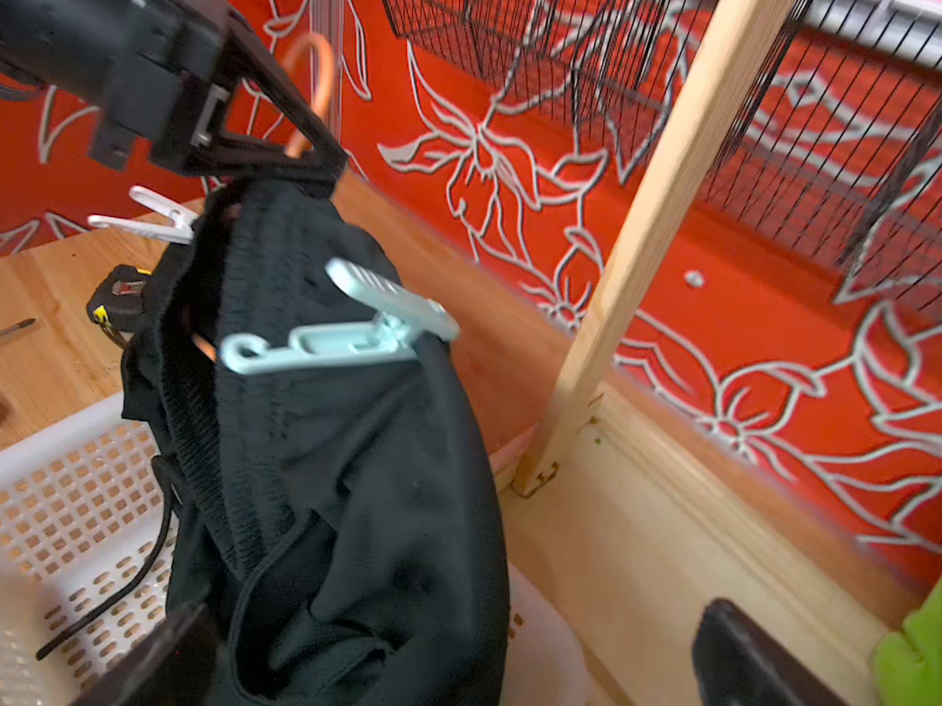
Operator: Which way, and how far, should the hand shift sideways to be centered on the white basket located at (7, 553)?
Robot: Something like 299mm left.
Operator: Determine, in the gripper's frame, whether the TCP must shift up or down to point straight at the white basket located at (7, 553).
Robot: Move down.
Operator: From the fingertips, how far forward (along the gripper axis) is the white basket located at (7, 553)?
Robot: Around 180mm forward.
